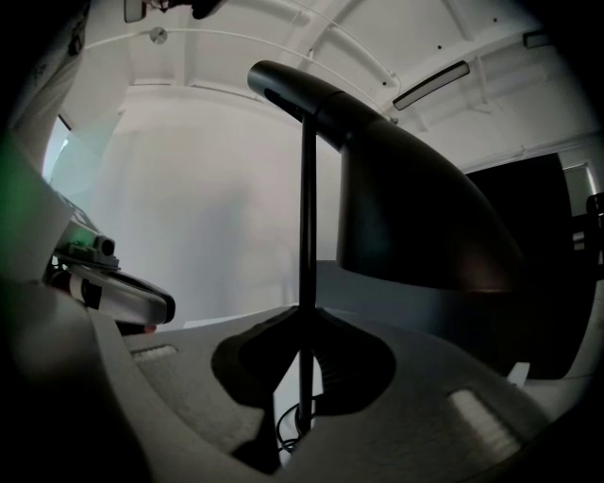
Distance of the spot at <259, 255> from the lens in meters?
Approx. 1.42 m.

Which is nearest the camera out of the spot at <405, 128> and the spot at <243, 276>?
The spot at <243, 276>.

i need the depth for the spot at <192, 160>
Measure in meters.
Approx. 1.22 m.

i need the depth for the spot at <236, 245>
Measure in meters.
Approx. 1.33 m.

